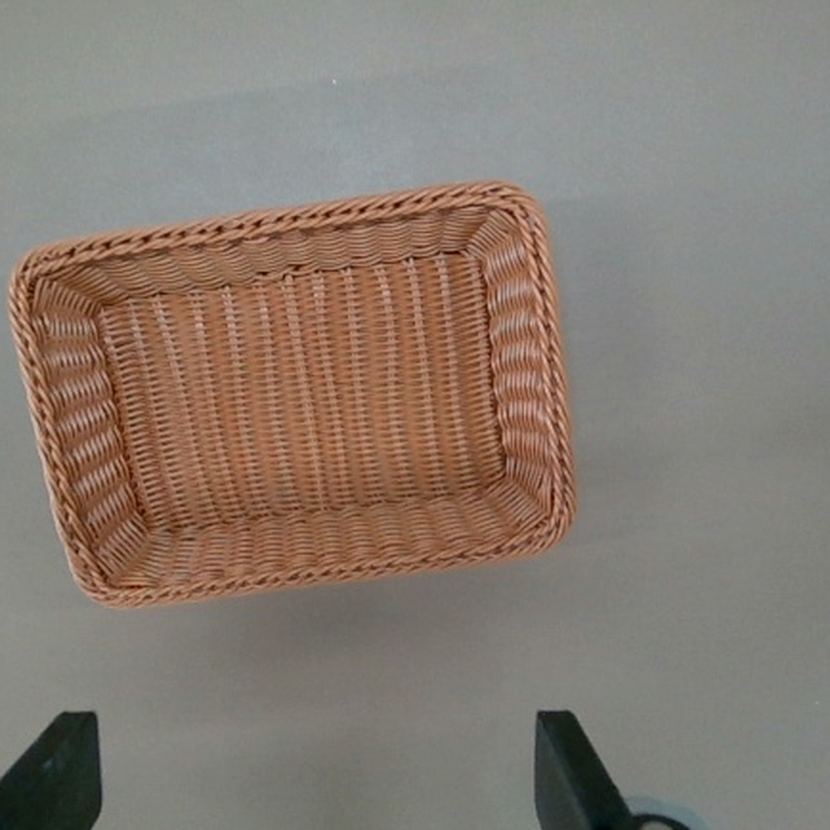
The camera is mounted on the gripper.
<question>Guess the length of the brown basket. Reply in plain English.</question>
<answer>I'd put the brown basket at 33.7 cm.</answer>
<question>What does the brown basket measure across? Reply in plain English.</question>
<answer>Looks like 23.8 cm.</answer>
<question>Tell me the distance between the camera and the brown basket. Reply in plain English.</question>
<answer>53.1 cm from the camera.</answer>
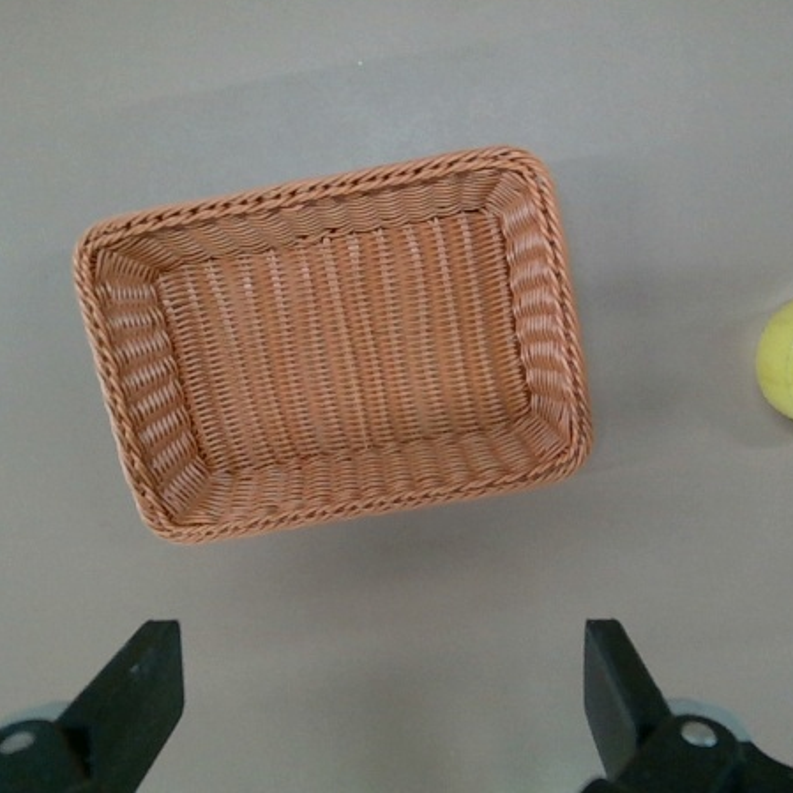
<question>Tell me the distance between the camera and the brown basket. Reply in plain English.</question>
<answer>54.3 cm from the camera.</answer>
